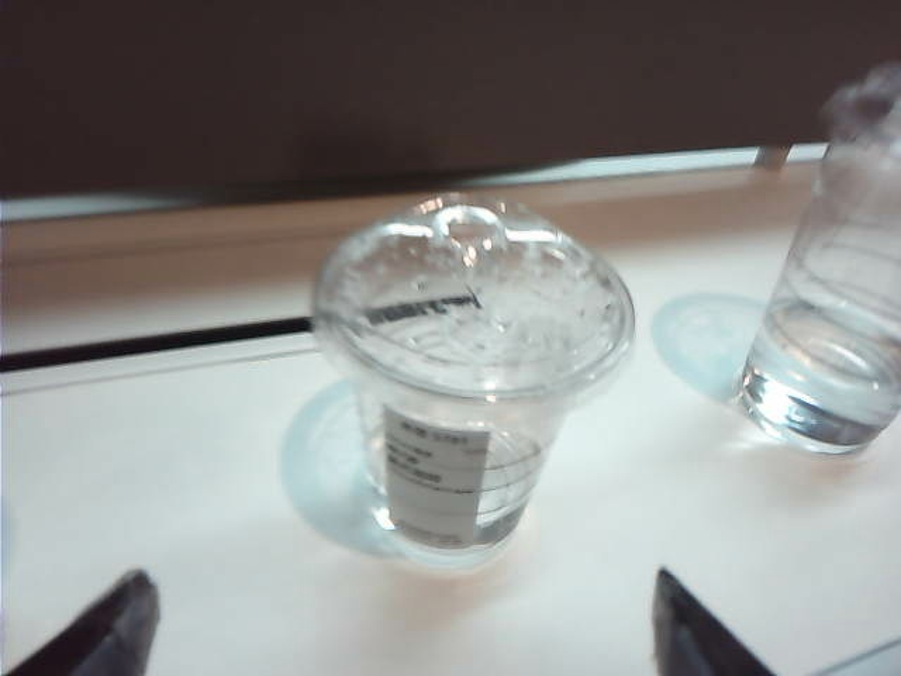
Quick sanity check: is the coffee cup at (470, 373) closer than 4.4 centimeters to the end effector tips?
no
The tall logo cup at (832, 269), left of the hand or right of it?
Right.
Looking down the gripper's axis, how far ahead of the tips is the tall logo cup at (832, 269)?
17.6 centimeters forward.
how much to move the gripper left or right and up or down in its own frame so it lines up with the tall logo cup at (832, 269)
15.6 centimeters right, 2.1 centimeters down.
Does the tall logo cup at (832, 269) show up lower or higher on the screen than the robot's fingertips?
Higher.
